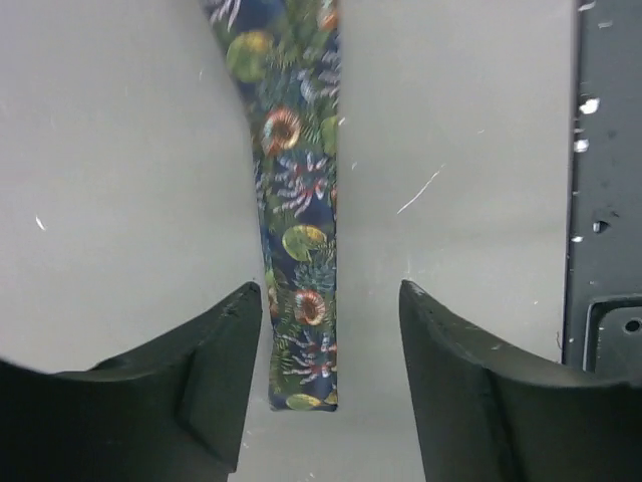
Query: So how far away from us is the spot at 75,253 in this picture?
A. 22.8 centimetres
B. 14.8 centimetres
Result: A
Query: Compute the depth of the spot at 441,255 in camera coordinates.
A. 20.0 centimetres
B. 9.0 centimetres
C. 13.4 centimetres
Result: A
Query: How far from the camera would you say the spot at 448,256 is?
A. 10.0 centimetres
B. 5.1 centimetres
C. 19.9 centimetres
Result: C
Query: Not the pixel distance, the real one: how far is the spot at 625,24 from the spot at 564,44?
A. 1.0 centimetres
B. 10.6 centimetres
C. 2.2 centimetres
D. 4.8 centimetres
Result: C
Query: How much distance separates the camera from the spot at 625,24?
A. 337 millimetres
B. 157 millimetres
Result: B
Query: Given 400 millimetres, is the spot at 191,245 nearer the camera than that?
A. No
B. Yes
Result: B
